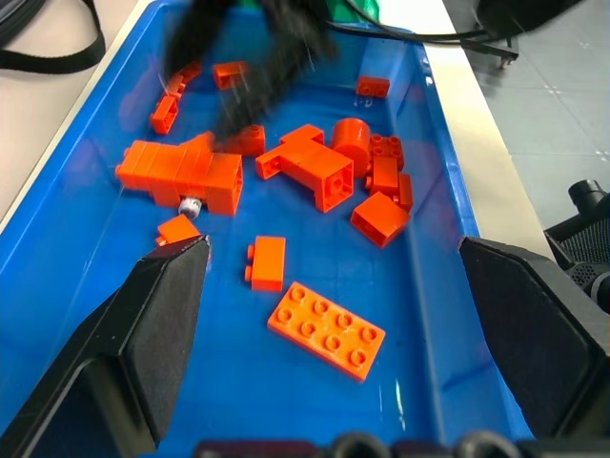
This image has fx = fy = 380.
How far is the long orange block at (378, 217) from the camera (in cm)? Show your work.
Actual span: about 3.1 cm
Opposite edges: (362, 203), (397, 234)
Span in pixels = sqrt((397 - 362)^2 + (234 - 203)^2) = 47 px
Distance from the camera = focal length * actual span / span in pixels = 380 * 3.1 / 47 = 25.1 cm
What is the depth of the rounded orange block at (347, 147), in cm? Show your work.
Actual span: about 2.7 cm
Opposite edges: (331, 147), (369, 148)
Span in pixels = sqrt((369 - 331)^2 + (148 - 147)^2) = 38 px
Distance from the camera = focal length * actual span / span in pixels = 380 * 2.7 / 38 = 27.0 cm
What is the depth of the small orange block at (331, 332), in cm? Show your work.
Actual span: about 5.8 cm
Opposite edges: (279, 304), (375, 357)
Span in pixels = sqrt((375 - 279)^2 + (357 - 304)^2) = 110 px
Distance from the camera = focal length * actual span / span in pixels = 380 * 5.8 / 110 = 20.0 cm
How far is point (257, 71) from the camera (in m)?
0.173
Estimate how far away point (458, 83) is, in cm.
39.2
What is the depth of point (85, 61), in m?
0.333
